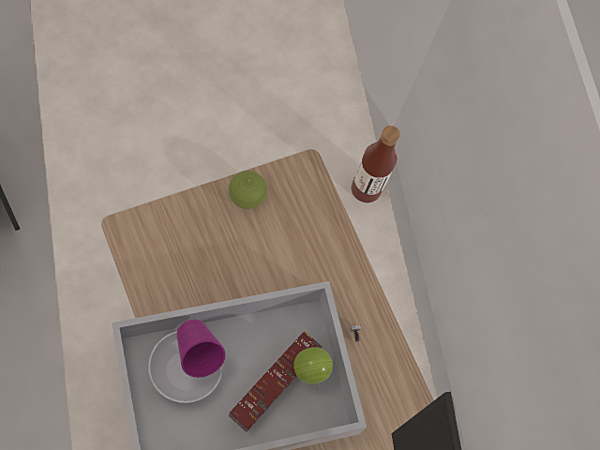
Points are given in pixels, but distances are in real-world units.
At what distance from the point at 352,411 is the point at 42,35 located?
950mm

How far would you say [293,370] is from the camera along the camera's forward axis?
5.185 ft

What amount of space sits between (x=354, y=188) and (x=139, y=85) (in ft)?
1.54

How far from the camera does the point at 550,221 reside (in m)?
1.83

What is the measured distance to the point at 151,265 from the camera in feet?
5.45

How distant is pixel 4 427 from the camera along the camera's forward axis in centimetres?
240.7

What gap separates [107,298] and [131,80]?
1.471 feet

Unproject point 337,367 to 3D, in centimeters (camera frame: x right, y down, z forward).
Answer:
(6.6, 25.3, 162.1)

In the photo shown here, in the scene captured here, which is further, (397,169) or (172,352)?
(397,169)

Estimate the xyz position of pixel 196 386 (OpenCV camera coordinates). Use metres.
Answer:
(-0.179, 0.279, 1.583)

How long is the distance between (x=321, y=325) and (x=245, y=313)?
13.9cm

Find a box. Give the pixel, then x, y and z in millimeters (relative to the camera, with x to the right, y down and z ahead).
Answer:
(270,384), at (-50, 273, 1566)

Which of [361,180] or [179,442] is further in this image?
[361,180]

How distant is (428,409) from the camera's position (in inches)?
49.22

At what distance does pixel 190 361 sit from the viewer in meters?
1.54

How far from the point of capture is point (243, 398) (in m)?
1.55

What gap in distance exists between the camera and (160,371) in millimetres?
1579

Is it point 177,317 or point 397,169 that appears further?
point 397,169
